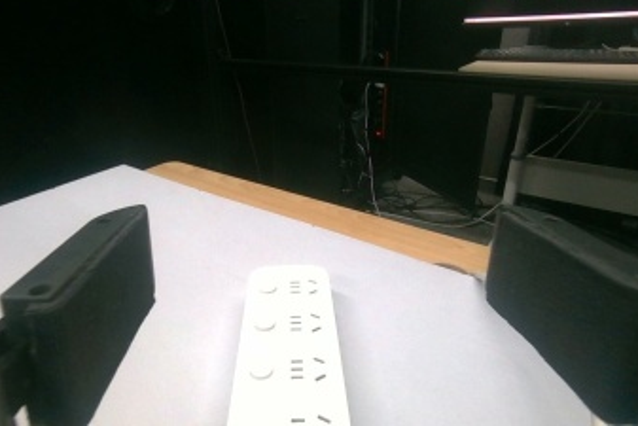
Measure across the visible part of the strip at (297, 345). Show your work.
Real size ~ 6.6 cm
Edge pixels: (239, 345), (337, 345)
Size in pixels = 337 - 239 = 98 px
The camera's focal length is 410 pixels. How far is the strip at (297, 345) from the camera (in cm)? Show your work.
Depth = focal length * real size / size in pixels = 410 * 6.6 / 98 = 27.6 cm
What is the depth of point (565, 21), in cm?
130.1
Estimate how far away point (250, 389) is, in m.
0.246
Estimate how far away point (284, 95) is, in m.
1.649
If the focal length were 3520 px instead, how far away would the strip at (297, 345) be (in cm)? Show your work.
Depth = focal length * real size / size in pixels = 3520 * 6.6 / 98 = 237.1 cm
